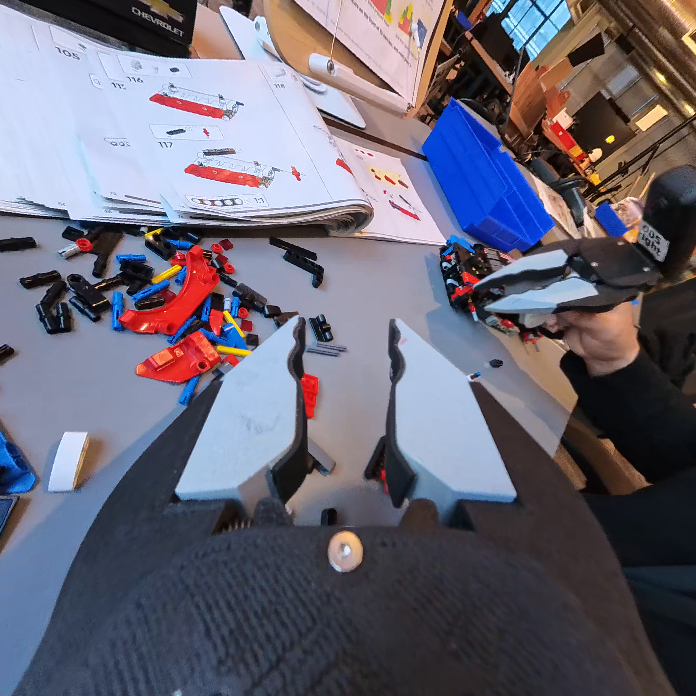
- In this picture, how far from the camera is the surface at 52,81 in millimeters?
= 212
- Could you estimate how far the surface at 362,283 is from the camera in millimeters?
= 323
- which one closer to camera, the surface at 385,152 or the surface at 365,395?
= surface at 365,395
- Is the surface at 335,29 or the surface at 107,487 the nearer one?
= surface at 107,487
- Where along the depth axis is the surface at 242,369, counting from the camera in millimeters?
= 97
